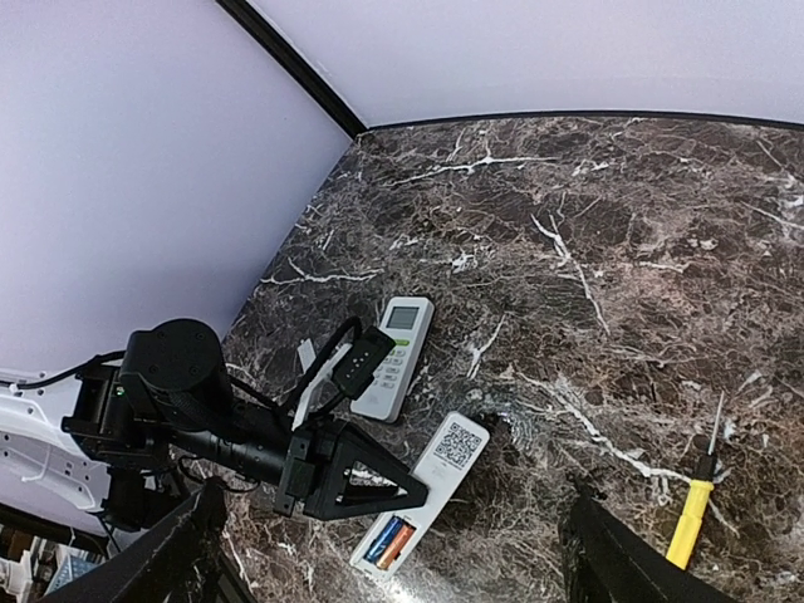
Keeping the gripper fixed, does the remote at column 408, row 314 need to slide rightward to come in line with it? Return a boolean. False
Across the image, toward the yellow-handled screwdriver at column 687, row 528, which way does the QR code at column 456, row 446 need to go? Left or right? Right.
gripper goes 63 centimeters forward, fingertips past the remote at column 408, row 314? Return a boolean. True
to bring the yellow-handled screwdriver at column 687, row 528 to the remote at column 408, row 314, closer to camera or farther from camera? Farther.
